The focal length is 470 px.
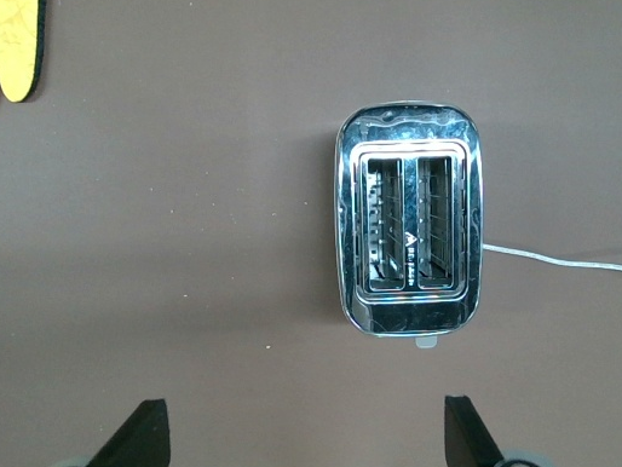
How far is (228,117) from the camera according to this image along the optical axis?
0.66m

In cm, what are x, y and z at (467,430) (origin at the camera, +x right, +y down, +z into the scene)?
(4.2, 5.3, 12.4)

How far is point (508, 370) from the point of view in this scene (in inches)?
27.01

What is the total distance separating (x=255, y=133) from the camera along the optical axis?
2.178 ft

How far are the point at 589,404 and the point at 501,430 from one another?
141 millimetres

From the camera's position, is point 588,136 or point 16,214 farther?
point 16,214

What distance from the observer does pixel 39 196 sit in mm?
685

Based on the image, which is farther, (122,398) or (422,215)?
(122,398)

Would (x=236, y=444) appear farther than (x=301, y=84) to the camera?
Yes

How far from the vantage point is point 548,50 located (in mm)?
632

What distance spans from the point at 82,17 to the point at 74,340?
18.08 inches

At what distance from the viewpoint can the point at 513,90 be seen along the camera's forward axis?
640 millimetres

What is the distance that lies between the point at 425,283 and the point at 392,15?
0.38 meters

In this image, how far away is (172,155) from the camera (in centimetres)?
67.2

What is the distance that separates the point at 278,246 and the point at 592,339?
489 mm

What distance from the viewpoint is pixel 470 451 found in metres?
0.12

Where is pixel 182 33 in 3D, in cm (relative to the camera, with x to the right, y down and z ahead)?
(-17.7, -27.6, 65.3)

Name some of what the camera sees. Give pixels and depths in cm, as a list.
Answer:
- toaster [410, 219]: 48.8 cm
